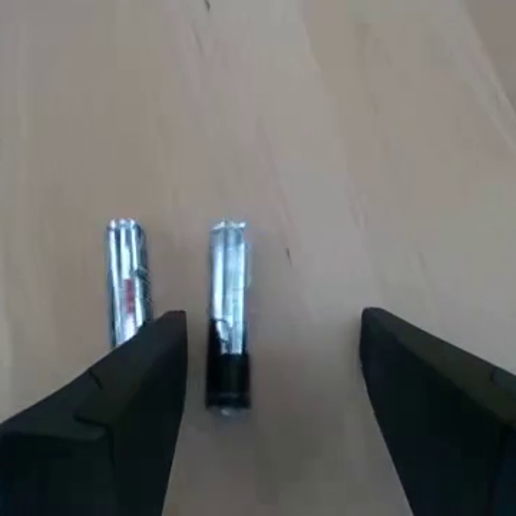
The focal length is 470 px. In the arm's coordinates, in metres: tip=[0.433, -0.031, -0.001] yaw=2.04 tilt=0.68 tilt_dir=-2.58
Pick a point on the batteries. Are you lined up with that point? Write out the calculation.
Batteries: pixel (225, 316)
Where the gripper would land if it went straight down: (275, 335)
Offset right in the image ≈ -0.012 m
Offset up in the image ≈ 0.004 m
Image right, in the arm's axes = (cos(yaw), sin(yaw)) = (cos(2.04), sin(2.04)) = (-0.452, 0.892)
Image up, in the arm's axes = (-sin(yaw), cos(yaw)) = (-0.892, -0.452)
Move = offset right × image right + offset up × image up = -0.012 × (-0.452, 0.892) + 0.004 × (-0.892, -0.452) = (0.002, -0.013) m
New position = tip + move = (0.433, -0.031) + (0.002, -0.013) = (0.435, -0.044) m
Distance to move = √(0.002² + (-0.013)²) = 0.013 m
Lined up (within 0.02 m)? 0.013 < 0.02, so yes
